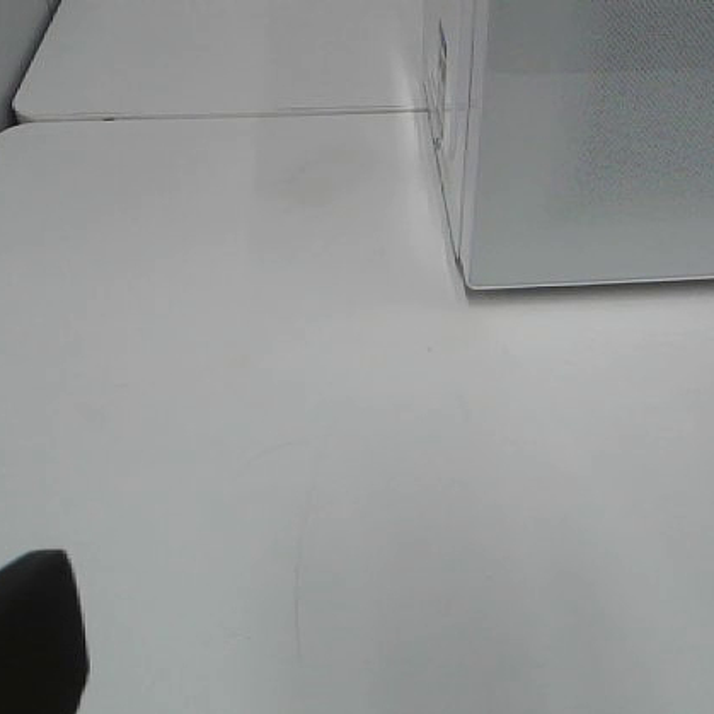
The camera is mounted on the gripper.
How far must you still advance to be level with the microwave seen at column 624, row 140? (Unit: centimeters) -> 37.9 centimeters
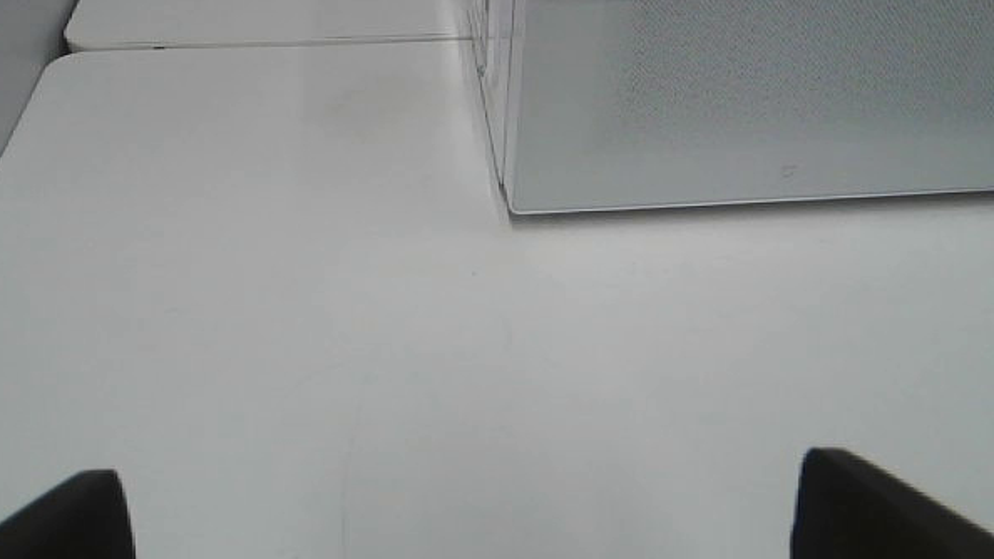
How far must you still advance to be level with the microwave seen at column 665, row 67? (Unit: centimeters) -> 38.2 centimeters
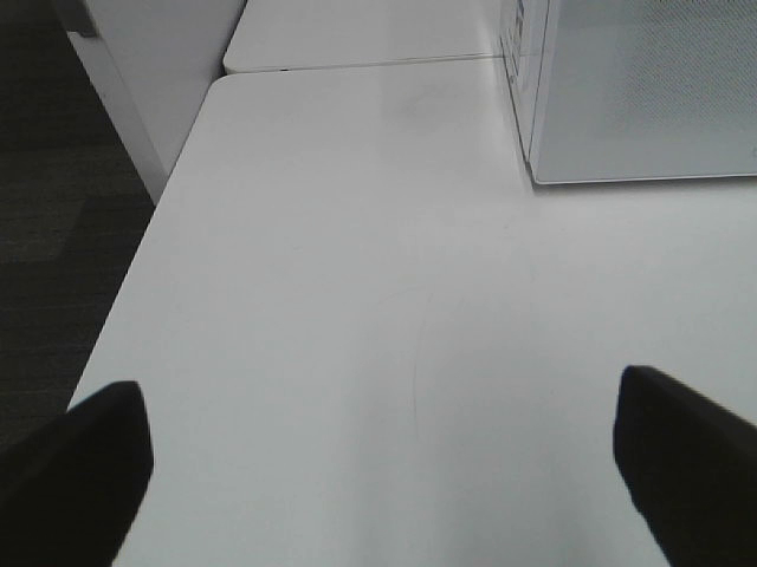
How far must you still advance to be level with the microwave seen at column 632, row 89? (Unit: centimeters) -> 36.2 centimeters
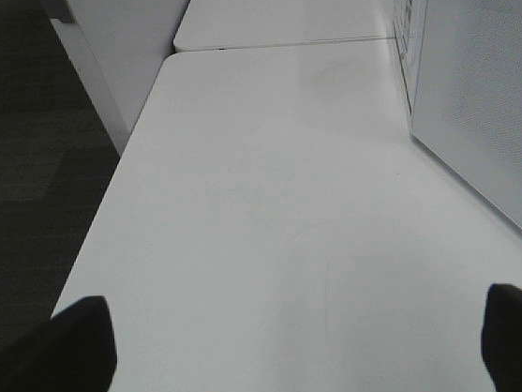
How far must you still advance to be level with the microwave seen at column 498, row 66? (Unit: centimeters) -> 28.3 centimeters
